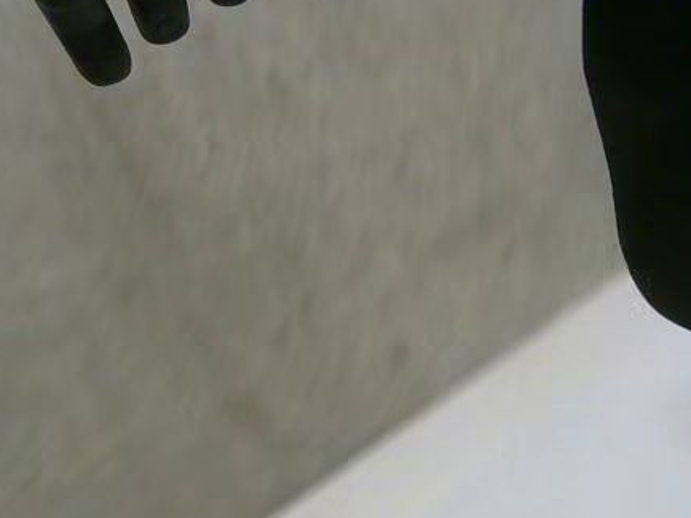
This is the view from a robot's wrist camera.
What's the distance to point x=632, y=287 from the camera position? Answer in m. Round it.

Estimated at 0.80 m.

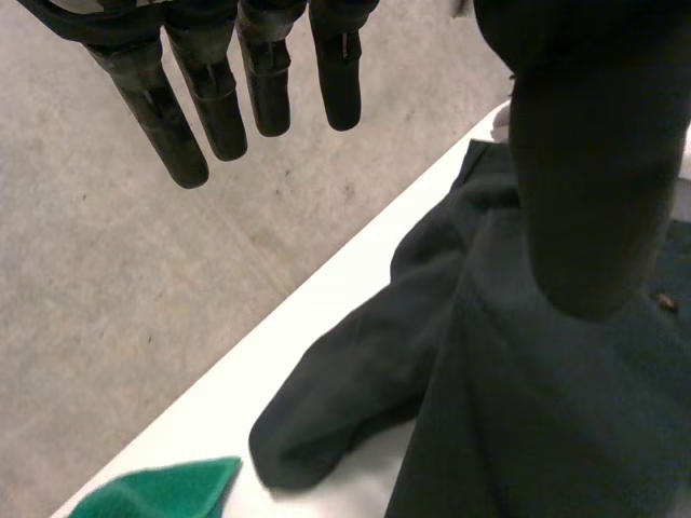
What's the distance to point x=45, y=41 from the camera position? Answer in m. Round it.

Estimated at 0.57 m.

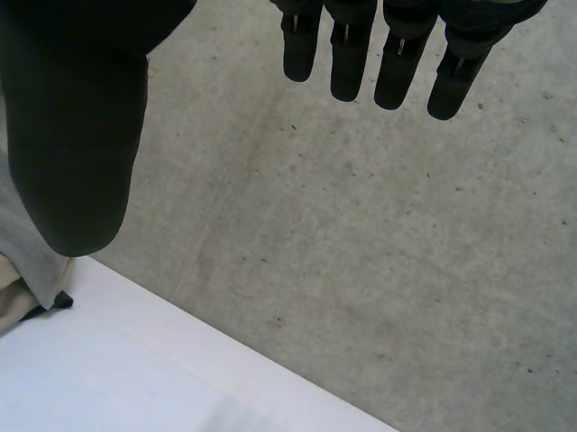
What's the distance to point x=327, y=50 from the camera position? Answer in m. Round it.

Estimated at 0.67 m.

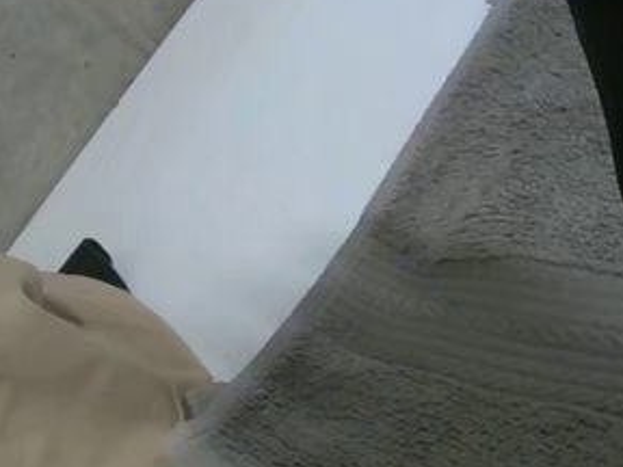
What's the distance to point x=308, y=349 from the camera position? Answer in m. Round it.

Estimated at 0.29 m.

